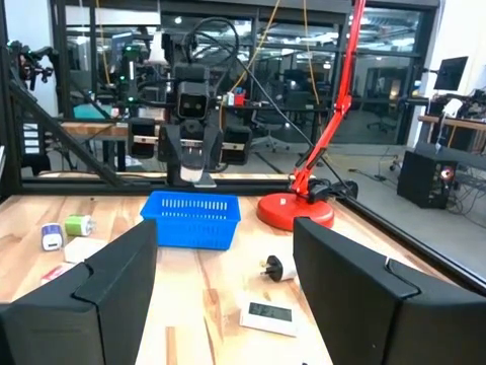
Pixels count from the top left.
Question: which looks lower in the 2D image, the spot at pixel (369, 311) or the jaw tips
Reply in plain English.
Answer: The spot at pixel (369, 311) is lower in the 2D image.

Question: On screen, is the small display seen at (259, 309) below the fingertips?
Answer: Yep.

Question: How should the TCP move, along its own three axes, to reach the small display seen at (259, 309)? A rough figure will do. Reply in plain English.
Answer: In the tool frame, the offset from the fingertips to the small display seen at (259, 309) is 6 centimetres right, 21 centimetres down and 20 centimetres forward.

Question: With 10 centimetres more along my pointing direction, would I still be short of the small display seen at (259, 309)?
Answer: yep

